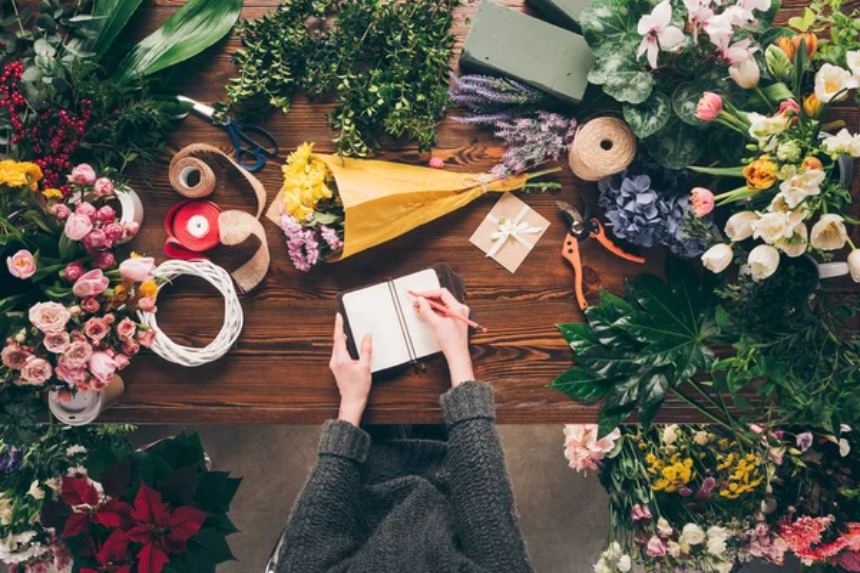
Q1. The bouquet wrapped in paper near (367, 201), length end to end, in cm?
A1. Approximately 52.2 cm.

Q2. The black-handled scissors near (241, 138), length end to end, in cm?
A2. Approximately 21.4 cm.

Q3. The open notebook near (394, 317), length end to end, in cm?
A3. Approximately 24.0 cm.

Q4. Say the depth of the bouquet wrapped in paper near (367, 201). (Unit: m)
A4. Roughly 1.377 m from the viewpoint.

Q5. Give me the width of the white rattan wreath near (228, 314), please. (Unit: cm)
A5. 19.4 cm or so.

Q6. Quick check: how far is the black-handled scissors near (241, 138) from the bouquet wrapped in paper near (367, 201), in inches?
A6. Around 12.0 in, point to point.

